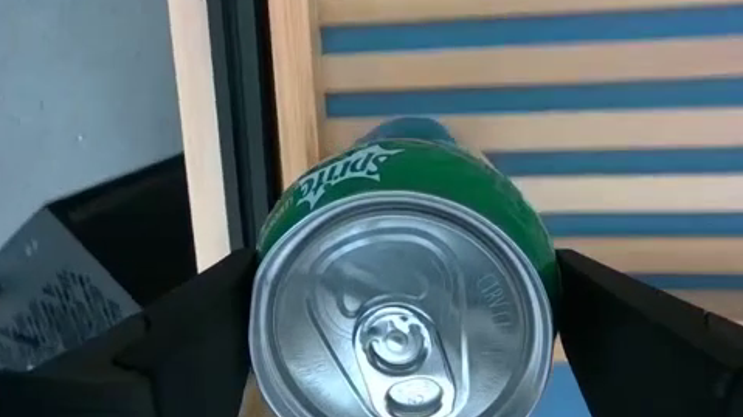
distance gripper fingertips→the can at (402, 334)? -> 2.4 cm.
